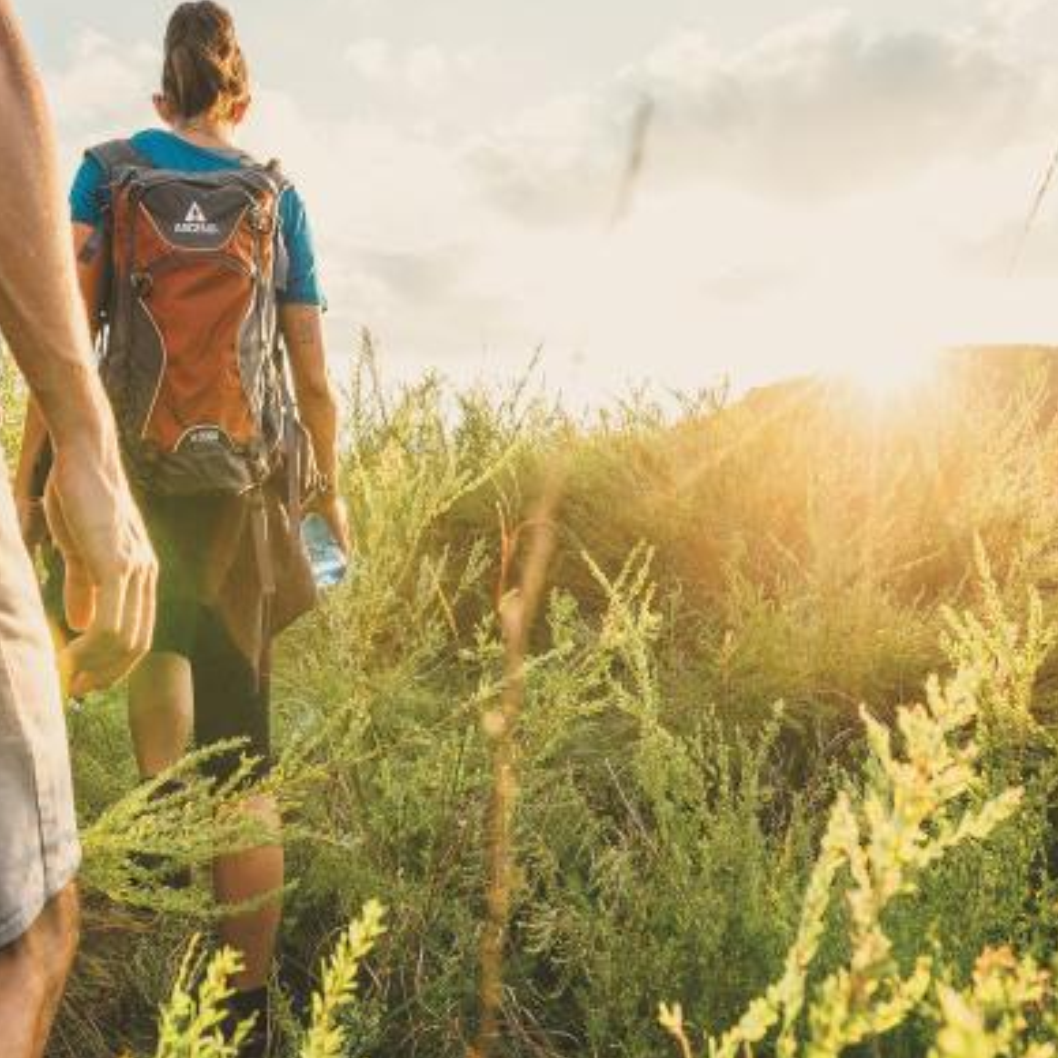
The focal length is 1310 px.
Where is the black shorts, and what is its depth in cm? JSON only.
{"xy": [208, 631], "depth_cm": 199.2}
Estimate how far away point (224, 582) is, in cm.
198.9
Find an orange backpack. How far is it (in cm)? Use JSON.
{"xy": [194, 323], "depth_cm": 191.1}
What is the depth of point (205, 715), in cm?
200.9
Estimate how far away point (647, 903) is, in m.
1.761
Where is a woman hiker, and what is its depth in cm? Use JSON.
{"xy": [173, 377], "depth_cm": 190.5}
